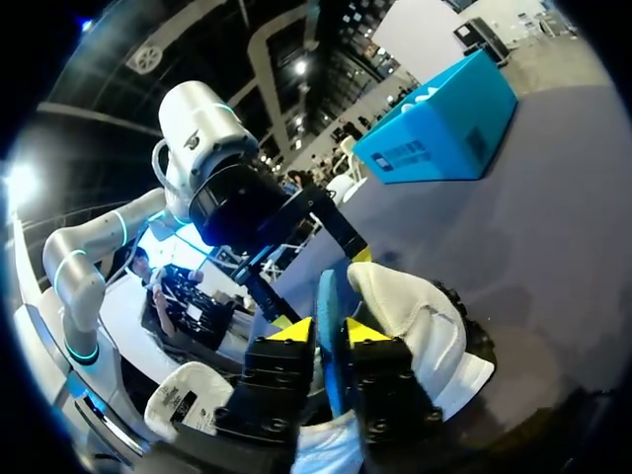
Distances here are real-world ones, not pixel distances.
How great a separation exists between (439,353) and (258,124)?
7548 mm

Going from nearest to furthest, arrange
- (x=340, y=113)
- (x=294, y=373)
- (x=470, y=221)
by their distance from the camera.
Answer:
1. (x=294, y=373)
2. (x=470, y=221)
3. (x=340, y=113)

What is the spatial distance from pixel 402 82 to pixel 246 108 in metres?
4.923

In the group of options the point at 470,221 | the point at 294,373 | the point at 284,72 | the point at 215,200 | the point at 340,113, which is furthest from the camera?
the point at 340,113

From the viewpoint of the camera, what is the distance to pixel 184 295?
1.157m

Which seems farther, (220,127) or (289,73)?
(289,73)

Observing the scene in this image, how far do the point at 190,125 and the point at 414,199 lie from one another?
0.386m

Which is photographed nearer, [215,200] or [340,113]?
[215,200]

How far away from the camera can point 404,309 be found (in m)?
0.092

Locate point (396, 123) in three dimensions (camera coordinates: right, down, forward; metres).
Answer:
(0.112, -0.200, 0.296)

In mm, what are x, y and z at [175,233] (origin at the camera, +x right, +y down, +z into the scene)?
(-474, -28, 508)

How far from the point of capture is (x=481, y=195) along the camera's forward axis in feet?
0.733

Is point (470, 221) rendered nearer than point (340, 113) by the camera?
Yes

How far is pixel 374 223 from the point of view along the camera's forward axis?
1.470 feet

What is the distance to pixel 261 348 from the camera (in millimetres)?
79

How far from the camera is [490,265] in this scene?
0.159 meters

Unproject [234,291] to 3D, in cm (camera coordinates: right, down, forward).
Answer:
(-205.4, 105.7, 406.1)

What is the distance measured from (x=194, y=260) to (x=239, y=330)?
2.626 feet

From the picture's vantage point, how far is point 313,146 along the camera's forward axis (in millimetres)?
6627

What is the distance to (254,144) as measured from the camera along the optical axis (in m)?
0.206

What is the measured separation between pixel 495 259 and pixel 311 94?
8226 mm

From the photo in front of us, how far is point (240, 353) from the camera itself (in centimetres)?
114.4

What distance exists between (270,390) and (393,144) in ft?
1.363
